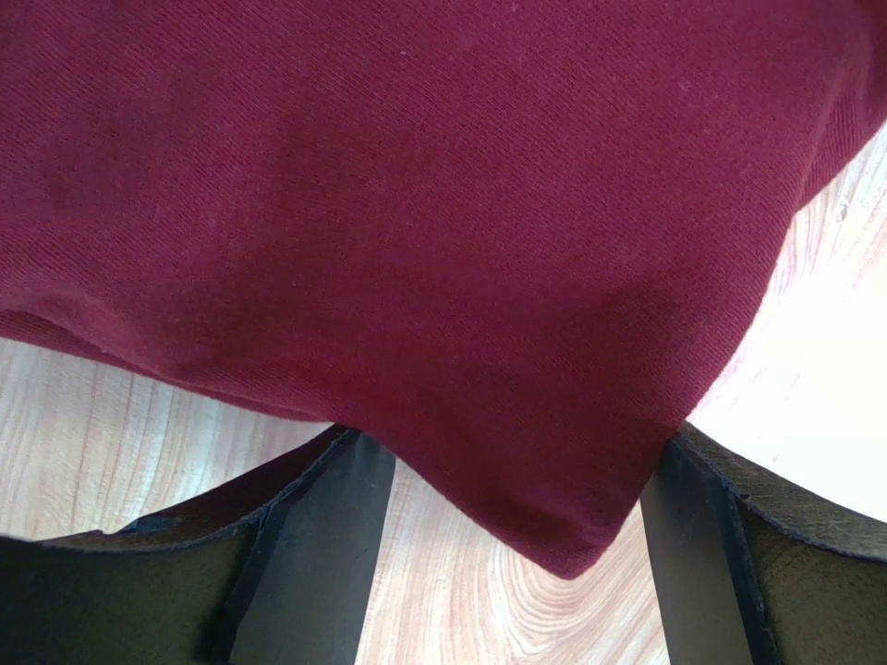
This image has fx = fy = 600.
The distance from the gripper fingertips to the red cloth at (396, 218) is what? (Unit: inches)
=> 2.5
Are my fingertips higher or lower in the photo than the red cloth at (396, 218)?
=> lower
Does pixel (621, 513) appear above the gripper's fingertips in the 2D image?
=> no
